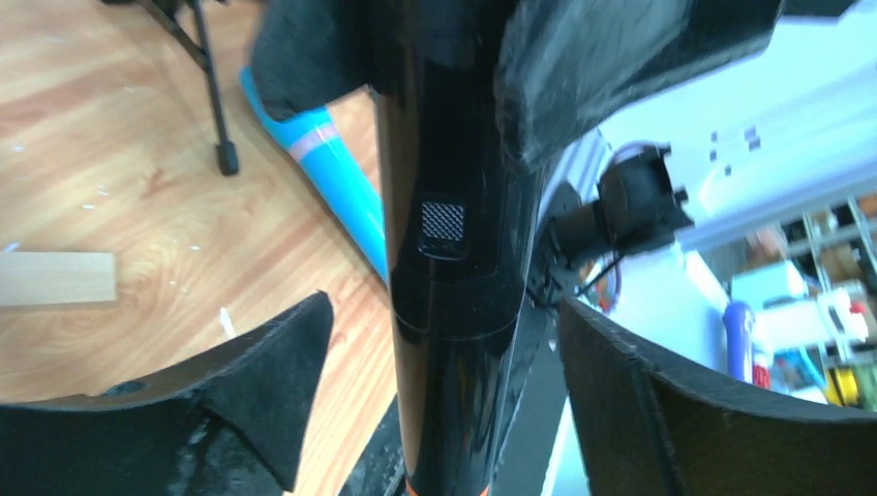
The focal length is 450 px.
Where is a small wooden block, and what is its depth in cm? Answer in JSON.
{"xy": [43, 278], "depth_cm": 20.3}
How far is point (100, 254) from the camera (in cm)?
22.0
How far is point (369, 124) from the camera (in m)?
0.395
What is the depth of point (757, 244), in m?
4.037
